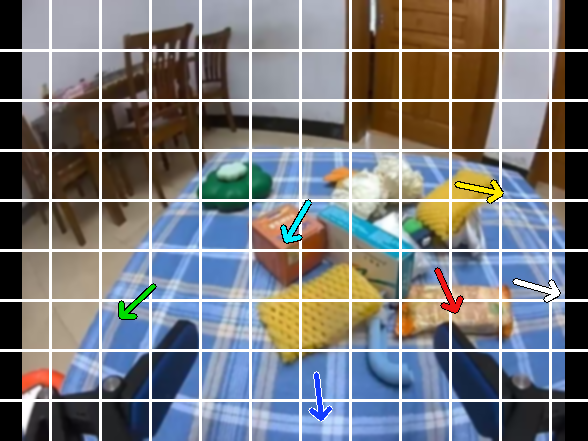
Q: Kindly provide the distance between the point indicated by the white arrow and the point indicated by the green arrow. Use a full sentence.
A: Measured in 3D, the distance from the point indicated by the white arrow to the point indicated by the green arrow is 43.2 cm.
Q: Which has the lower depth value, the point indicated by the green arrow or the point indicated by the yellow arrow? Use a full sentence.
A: Out of the point indicated by the green arrow and the point indicated by the yellow arrow, closest to the camera is the point indicated by the green arrow.
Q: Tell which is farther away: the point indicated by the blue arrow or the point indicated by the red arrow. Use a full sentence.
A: In terms of distance to the camera, between the point indicated by the blue arrow and the point indicated by the red arrow the larger belongs to the point indicated by the red arrow.
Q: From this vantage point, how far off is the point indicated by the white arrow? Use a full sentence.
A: The camera's distance to the point indicated by the white arrow comes out to 18.3 cm.
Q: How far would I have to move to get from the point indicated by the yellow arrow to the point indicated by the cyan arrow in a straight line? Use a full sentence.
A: The straight-line distance between the point indicated by the yellow arrow and the point indicated by the cyan arrow is 34.0 cm.
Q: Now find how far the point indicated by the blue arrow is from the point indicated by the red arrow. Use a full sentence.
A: As the crow flies, the point indicated by the red arrow to the point indicated by the blue arrow is 12.3 cm.
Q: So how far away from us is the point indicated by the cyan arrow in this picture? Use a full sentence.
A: From the viewpoint of this photo, the point indicated by the cyan arrow is 21.5 cm away.
